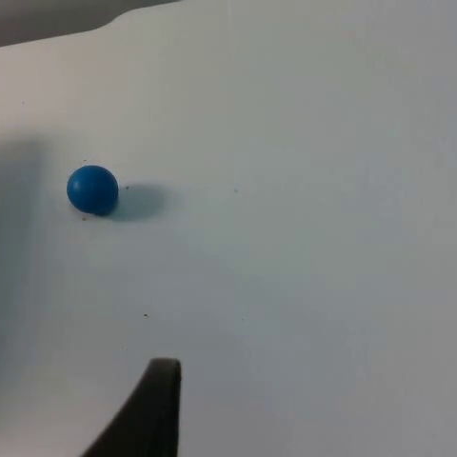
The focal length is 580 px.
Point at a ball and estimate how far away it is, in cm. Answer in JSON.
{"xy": [91, 188], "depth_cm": 48.0}
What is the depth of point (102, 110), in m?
0.603
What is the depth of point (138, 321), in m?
0.441
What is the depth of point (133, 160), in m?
0.551
